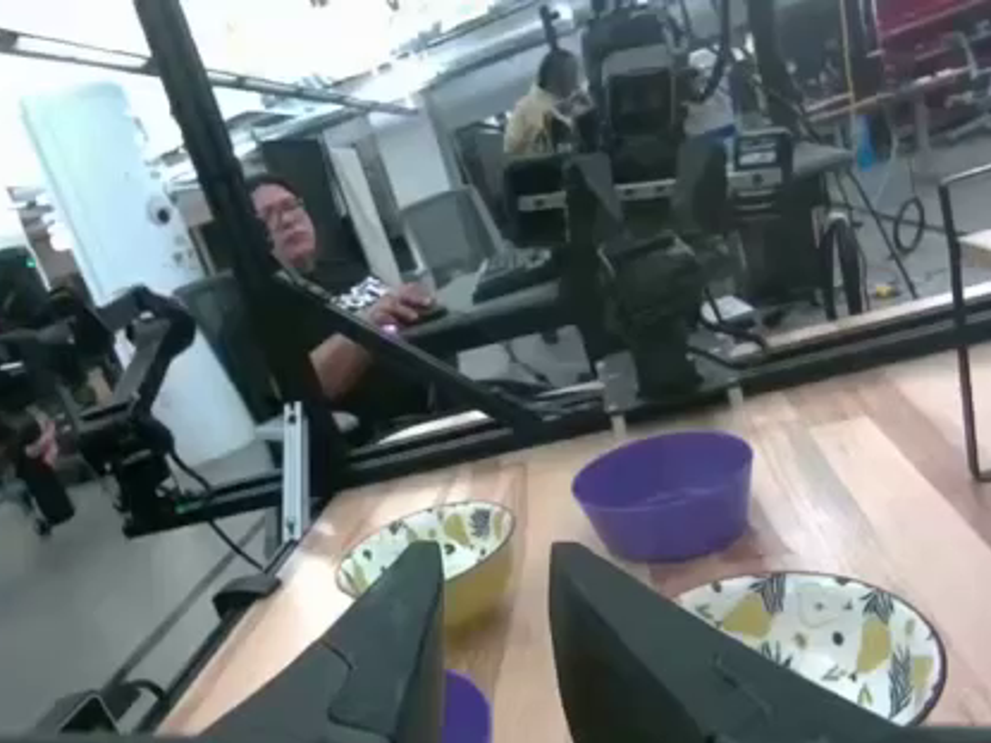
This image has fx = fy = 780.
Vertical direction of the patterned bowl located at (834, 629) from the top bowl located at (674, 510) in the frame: down
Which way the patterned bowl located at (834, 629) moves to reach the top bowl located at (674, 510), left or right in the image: left.
